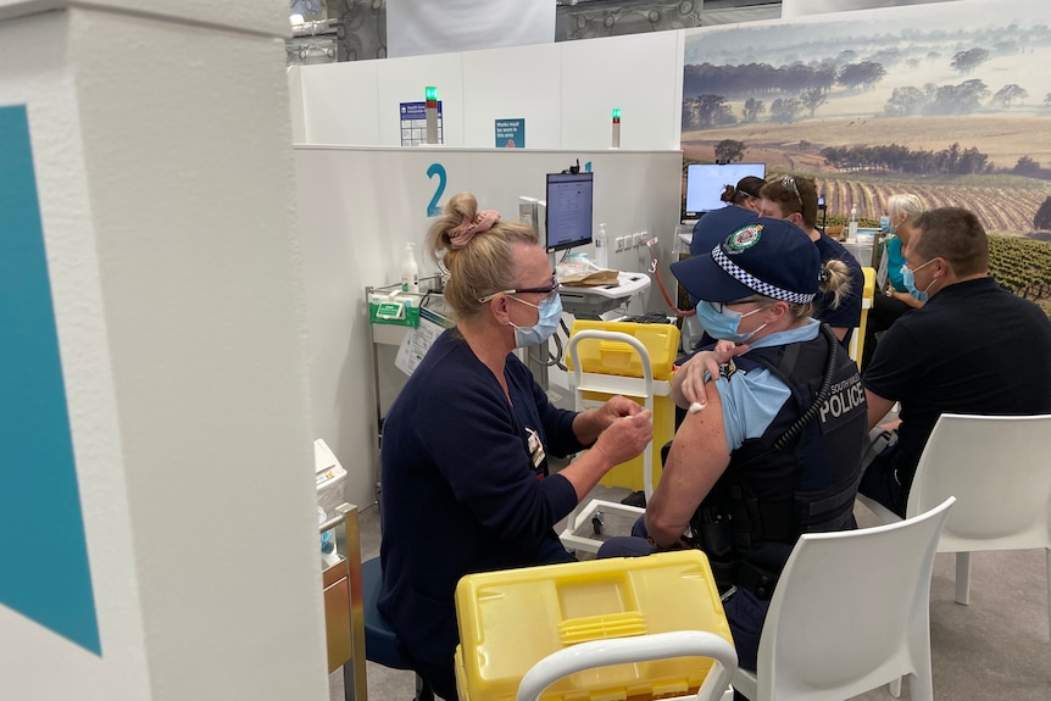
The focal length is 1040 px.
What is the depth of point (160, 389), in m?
1.014
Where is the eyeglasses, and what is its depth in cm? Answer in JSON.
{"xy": [524, 290], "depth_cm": 197.2}
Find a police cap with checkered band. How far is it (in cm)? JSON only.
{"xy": [755, 265], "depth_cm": 191.7}
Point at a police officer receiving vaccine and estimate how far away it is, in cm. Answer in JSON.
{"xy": [756, 422], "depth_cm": 183.2}
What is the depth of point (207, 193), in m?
1.022
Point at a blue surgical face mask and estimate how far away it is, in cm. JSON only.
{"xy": [724, 322], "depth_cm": 199.1}
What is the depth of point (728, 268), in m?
1.945
